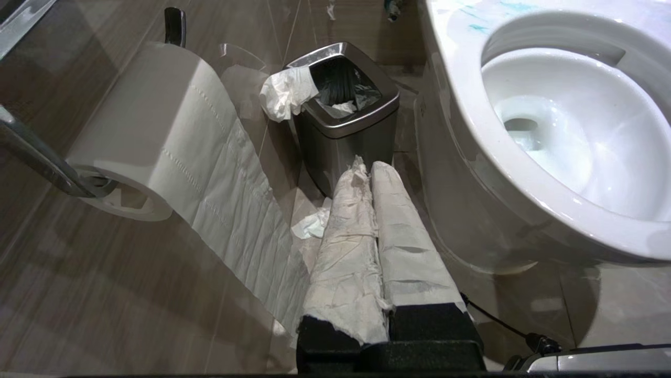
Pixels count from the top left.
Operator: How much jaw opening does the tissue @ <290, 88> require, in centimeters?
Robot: roughly 10.8 centimeters
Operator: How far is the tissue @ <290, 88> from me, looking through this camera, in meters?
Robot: roughly 0.671 meters
